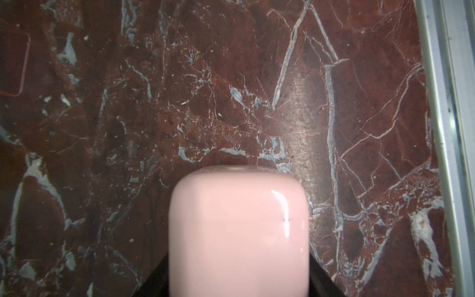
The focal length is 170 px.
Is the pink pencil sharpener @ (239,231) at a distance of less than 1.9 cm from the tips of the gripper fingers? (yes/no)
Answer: no
